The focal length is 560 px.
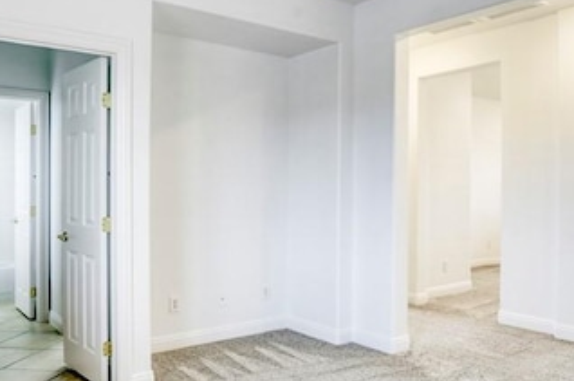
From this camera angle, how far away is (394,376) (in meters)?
3.70

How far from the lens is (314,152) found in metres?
4.78

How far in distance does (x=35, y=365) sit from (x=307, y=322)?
6.68 ft

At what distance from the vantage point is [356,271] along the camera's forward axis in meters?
4.55

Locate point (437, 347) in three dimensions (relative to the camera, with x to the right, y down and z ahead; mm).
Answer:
(1225, 1266, 4377)

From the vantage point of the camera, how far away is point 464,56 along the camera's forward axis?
5.54m

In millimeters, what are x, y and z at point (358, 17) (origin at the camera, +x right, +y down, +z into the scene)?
(607, -1427, 4586)

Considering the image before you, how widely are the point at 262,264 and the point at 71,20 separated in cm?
252

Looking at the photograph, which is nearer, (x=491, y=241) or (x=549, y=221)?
(x=549, y=221)

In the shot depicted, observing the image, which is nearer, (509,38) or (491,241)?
(509,38)

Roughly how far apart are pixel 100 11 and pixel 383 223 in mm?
2393

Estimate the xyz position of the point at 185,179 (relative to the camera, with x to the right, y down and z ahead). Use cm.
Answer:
(-78, -9, 470)

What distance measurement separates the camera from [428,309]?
19.1 feet

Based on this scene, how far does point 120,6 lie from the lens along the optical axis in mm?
3585

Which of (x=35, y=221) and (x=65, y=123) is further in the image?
(x=35, y=221)

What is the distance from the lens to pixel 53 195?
5.21 metres

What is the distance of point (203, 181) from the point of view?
478 cm

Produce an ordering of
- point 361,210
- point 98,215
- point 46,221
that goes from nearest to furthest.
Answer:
point 98,215 < point 361,210 < point 46,221

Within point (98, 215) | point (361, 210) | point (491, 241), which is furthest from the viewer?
point (491, 241)

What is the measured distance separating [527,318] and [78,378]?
3690 millimetres

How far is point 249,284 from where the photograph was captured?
5.00 m

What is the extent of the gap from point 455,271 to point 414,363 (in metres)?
2.98

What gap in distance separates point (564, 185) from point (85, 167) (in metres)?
3.75
